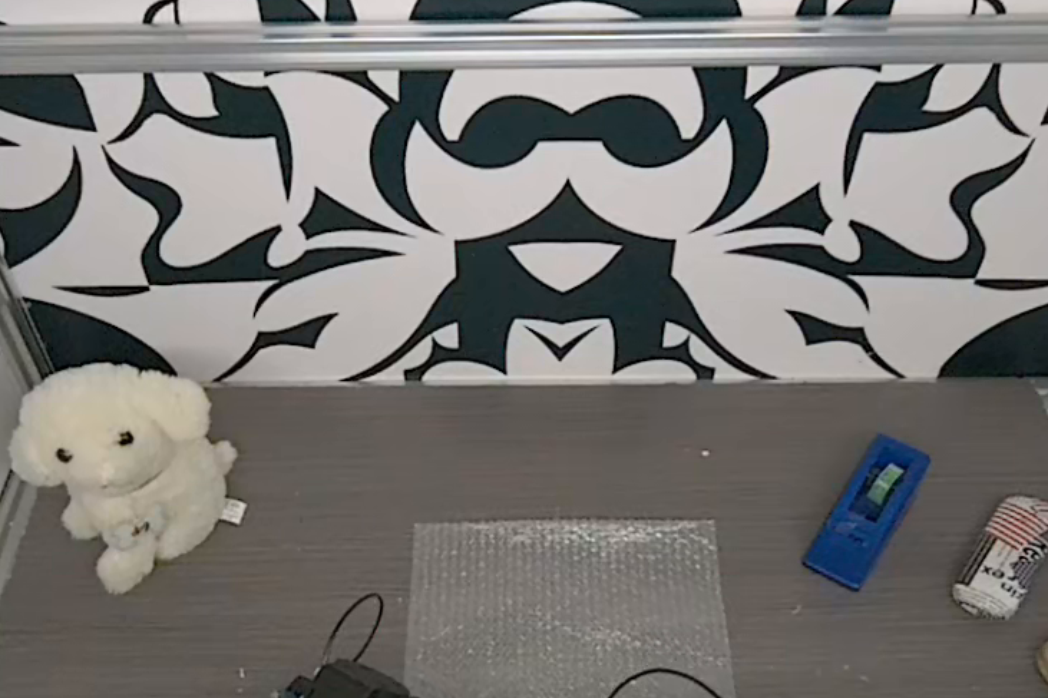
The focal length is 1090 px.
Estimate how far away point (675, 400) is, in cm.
126.2
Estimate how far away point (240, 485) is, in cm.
112.8
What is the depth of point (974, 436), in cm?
122.4
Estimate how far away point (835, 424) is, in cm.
121.9
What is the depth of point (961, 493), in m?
1.11
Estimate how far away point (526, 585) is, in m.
1.06
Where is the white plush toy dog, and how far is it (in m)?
(134, 455), 0.944 m
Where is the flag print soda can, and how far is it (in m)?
(997, 572), 1.029 m
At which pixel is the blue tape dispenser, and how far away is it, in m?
(868, 513), 1.055 m
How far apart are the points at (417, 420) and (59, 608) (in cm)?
43.4
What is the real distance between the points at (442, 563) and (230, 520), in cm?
22.6
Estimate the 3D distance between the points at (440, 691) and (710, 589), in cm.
28.1
